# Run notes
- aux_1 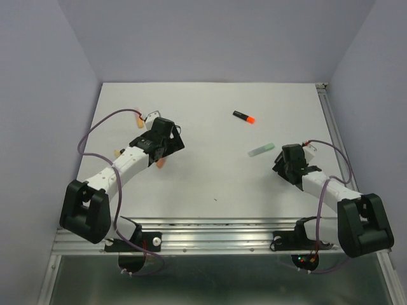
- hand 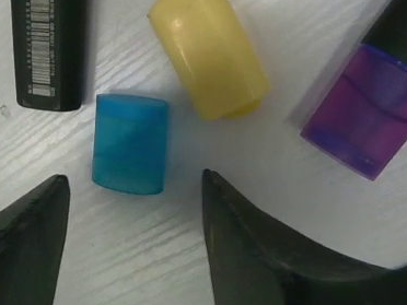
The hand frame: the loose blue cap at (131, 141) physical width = 2.4 cm.
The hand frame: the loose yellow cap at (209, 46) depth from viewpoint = 12.7 cm.
